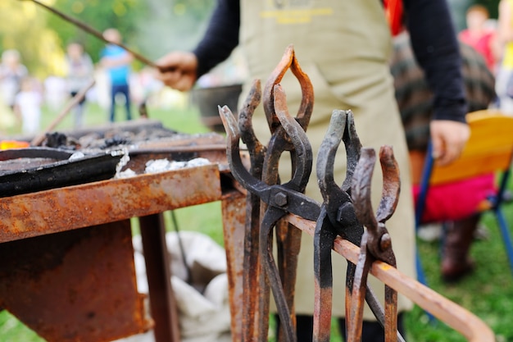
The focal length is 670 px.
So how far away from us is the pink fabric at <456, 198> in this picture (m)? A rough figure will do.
3.0 m
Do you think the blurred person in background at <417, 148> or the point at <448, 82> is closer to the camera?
the point at <448, 82>
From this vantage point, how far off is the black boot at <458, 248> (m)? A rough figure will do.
3.1 m
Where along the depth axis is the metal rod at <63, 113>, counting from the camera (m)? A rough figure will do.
2.3 m
